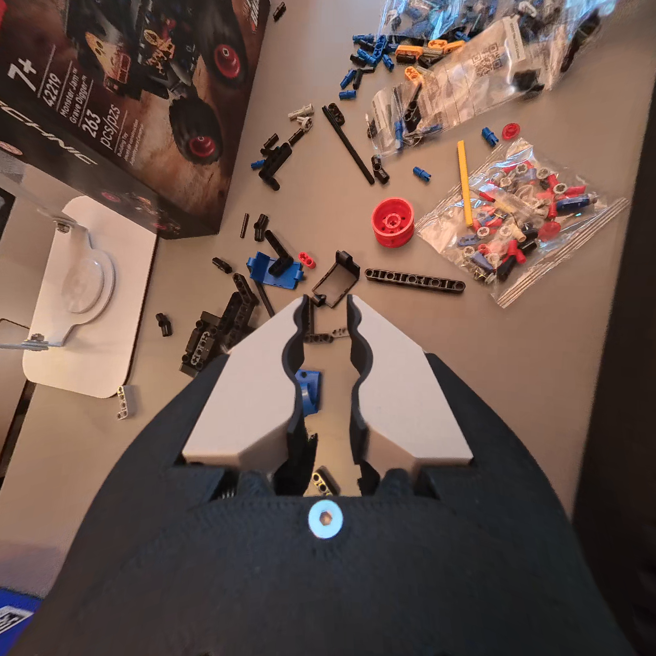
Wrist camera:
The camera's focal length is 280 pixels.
Relative to the camera, the surface at (x=306, y=42) sits at a depth of 27.3 centimeters.
From the viewpoint of this photo, the surface at (x=589, y=264) is 17.4 centimeters away.
The estimated depth of the surface at (x=584, y=405) from the camera is 16.5 centimeters.
The z-distance from the camera to the surface at (x=351, y=256) is 22.5 centimeters.
Looking at the surface at (x=3, y=486) and the surface at (x=442, y=76), the camera sits closer to the surface at (x=442, y=76).
The distance between the camera and the surface at (x=53, y=343) comes out to 29.8 centimeters.
distance from the surface at (x=584, y=405) to the surface at (x=306, y=42) is roughly 38.8 centimeters
